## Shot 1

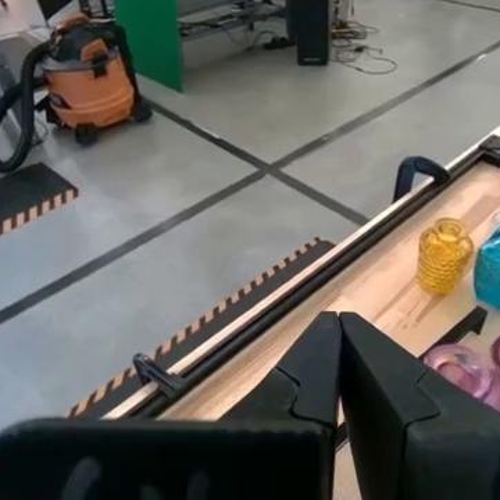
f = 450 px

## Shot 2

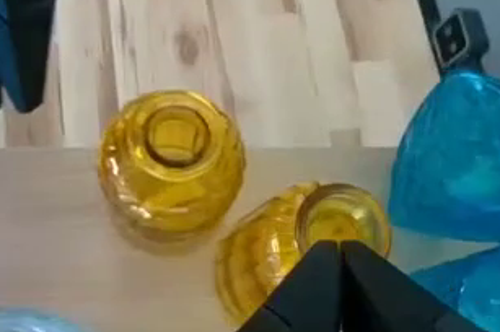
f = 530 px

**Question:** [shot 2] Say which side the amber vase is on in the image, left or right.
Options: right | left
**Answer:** left

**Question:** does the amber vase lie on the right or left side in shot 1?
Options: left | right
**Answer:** right

